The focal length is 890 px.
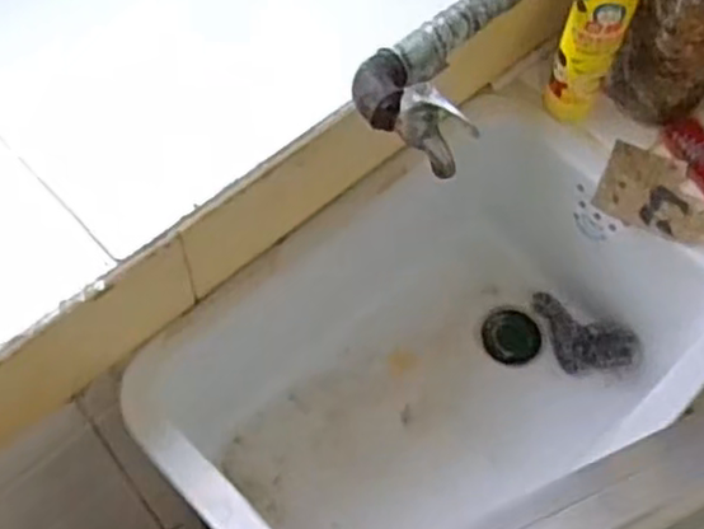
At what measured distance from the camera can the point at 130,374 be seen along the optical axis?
0.77 meters

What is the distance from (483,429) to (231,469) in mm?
271

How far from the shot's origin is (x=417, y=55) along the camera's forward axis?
70.8 centimetres

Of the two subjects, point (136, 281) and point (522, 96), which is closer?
point (136, 281)

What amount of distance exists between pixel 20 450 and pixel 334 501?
1.006 feet

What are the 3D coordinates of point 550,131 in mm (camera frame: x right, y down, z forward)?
(212, -142, 937)

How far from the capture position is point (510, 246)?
1.03 meters

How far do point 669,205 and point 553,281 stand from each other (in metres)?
0.19

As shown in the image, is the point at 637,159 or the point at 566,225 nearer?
the point at 637,159

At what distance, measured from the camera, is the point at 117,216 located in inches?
39.95

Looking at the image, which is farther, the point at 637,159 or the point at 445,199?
the point at 445,199

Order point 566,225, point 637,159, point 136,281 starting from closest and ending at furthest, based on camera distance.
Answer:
point 136,281, point 637,159, point 566,225

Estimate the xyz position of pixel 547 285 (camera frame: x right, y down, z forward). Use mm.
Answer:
(230, 25, 1034)

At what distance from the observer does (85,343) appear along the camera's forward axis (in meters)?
0.70

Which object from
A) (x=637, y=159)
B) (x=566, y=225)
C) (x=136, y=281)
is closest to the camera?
(x=136, y=281)

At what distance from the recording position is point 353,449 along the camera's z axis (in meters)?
0.95

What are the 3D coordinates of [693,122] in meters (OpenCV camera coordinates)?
(0.349, -0.145, 0.894)

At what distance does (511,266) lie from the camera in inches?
40.91

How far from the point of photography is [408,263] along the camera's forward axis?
1.02m

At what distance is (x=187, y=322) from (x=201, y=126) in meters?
0.33

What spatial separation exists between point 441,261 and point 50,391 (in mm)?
489

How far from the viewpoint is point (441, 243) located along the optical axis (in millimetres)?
1028

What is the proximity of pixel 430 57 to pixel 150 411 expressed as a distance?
1.268 feet
